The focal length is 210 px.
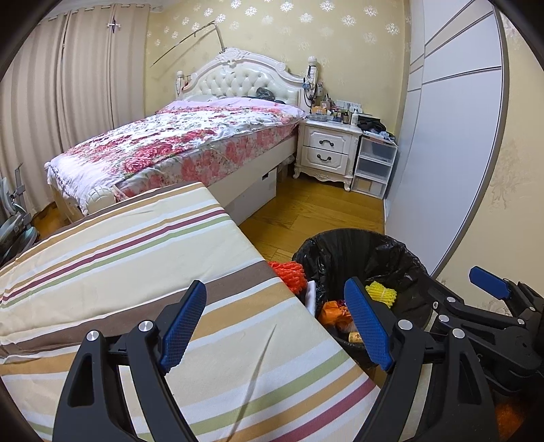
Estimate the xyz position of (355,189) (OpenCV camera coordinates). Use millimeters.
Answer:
(723, -344, 1745)

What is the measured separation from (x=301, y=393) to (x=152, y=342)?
134 millimetres

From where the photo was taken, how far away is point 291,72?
166.5 centimetres

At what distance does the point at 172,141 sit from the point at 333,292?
75.3cm

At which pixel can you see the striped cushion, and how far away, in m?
(119, 265), 0.222 m

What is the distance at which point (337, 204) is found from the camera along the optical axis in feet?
5.13

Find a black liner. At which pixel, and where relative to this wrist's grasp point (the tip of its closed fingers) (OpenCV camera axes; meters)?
[340, 245], offset (0.135, 0.000, 0.284)

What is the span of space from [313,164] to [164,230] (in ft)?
5.32

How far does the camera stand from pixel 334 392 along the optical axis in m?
0.13

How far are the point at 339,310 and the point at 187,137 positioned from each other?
81.2 cm

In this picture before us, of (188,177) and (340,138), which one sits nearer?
(188,177)

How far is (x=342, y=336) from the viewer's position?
1.057 ft

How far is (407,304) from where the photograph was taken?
1.085 feet

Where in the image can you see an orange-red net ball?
(288,273)

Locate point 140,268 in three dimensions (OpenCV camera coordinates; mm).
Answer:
(-172, 51, 223)

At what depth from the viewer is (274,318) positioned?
189 millimetres

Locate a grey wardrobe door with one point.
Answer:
(452,135)

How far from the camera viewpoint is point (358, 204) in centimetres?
158.7

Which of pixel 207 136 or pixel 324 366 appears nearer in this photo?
pixel 324 366

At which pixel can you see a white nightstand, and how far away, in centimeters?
(326, 149), 160.8 centimeters

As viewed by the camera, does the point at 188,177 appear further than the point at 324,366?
Yes

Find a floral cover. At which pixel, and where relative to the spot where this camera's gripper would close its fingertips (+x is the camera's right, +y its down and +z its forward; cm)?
(190, 143), offset (-33.0, -37.0, 59.5)

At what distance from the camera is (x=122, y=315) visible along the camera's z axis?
0.17 m
